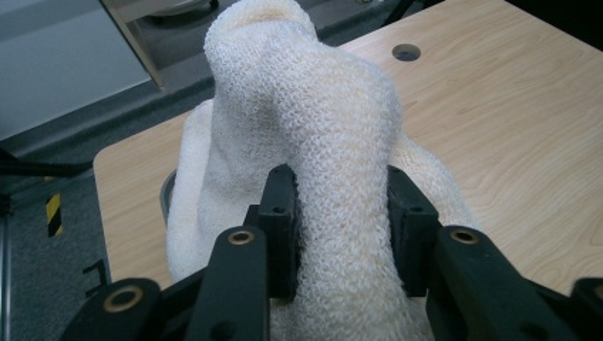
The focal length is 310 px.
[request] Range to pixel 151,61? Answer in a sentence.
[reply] Pixel 151,61 sits about 1401 mm away.
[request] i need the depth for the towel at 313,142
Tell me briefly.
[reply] About 88 mm.
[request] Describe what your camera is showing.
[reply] A black gripper is around a bunched-up cream towel above a light wood-look table, with a dark floor beyond it.
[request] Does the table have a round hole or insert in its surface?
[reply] Yes, there is a round grey one in the tabletop.
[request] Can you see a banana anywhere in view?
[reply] No, there isn't one.
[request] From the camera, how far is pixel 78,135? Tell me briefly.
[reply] Approximately 1340 mm.
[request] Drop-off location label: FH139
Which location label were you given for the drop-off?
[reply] The drop-off location label is FH139.
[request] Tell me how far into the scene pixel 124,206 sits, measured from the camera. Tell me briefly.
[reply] Close to 430 mm.
